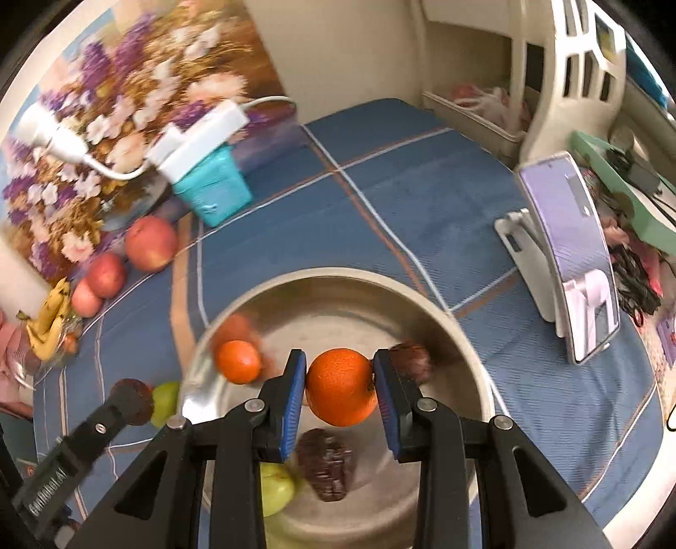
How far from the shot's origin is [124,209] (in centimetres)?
29.1

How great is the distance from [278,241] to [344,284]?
0.102m

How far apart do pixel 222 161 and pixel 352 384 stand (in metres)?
0.271

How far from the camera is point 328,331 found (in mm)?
207

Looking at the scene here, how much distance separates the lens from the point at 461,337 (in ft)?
0.492

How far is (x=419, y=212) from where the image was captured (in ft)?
0.786

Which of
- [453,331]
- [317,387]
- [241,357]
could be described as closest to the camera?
[317,387]

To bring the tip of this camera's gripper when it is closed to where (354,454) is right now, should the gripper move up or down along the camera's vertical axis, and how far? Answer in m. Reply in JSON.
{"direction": "down", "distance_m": 0.082}

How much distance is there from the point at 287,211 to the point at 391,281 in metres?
0.160

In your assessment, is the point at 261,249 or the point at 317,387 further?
the point at 261,249

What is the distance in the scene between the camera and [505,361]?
16.2 centimetres

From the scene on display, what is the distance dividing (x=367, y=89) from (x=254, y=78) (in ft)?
0.712

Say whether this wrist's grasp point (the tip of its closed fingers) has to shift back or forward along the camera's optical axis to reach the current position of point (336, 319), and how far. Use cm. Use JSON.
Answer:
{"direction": "forward", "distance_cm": 7.9}

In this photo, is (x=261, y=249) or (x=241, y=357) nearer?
(x=241, y=357)

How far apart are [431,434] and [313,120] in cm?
47.5

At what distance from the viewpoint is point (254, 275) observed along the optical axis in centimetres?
24.3

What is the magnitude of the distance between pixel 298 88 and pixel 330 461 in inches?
19.11

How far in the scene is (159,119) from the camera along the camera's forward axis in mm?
229

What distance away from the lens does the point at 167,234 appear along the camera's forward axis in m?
0.283

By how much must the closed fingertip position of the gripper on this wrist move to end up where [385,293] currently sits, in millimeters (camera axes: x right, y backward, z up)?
(33, -53, 34)

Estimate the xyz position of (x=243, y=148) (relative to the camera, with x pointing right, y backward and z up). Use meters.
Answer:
(-0.133, -0.312, 0.201)

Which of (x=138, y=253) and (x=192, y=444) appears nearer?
(x=192, y=444)

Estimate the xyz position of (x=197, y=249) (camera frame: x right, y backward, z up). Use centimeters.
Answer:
(-17.6, -29.2, 5.1)

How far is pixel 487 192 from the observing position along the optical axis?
23.3 cm

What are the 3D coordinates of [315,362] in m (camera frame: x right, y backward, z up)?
(-0.010, -0.122, -0.035)

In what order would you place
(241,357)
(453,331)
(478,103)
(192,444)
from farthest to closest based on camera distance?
(478,103)
(241,357)
(453,331)
(192,444)

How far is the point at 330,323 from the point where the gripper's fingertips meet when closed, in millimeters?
80
